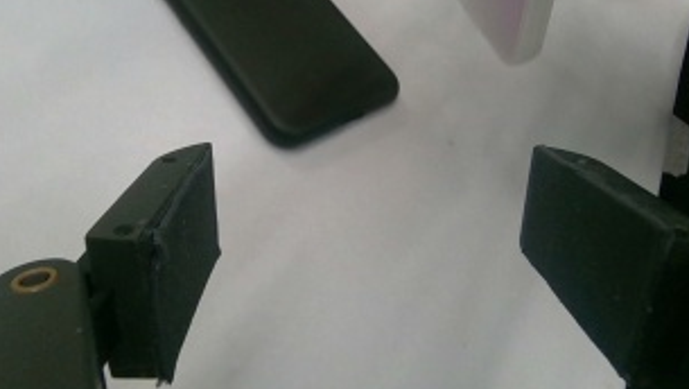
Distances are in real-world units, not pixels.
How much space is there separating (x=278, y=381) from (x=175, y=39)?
15.1 centimetres

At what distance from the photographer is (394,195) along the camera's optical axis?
0.217m

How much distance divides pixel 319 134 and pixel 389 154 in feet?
0.113

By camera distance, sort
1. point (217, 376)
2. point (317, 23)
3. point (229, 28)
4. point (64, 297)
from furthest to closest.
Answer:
point (317, 23), point (229, 28), point (217, 376), point (64, 297)

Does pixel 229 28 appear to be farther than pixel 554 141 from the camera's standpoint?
No

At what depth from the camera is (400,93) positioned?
9.81 inches

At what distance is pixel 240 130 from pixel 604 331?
156 millimetres

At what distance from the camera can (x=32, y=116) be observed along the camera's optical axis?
17.4 cm

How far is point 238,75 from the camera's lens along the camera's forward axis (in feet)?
0.676

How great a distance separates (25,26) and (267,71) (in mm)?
100

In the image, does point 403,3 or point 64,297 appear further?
point 403,3

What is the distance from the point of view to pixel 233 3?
22.5 cm

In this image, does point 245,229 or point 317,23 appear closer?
point 245,229

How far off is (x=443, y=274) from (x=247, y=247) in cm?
8.2

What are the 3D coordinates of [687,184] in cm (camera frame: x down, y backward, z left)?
(-0.6, -30.1, -20.4)

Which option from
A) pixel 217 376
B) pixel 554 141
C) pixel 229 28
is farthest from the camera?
pixel 554 141

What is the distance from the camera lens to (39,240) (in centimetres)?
15.6

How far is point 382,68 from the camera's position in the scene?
23.9cm

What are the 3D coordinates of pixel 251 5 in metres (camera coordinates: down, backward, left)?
(-0.090, -0.227, 0.044)

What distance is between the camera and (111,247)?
66 mm

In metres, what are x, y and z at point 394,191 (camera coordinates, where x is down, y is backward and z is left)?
(-0.002, -0.218, -0.022)

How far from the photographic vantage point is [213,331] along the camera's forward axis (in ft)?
0.536

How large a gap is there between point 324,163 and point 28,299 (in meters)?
0.155
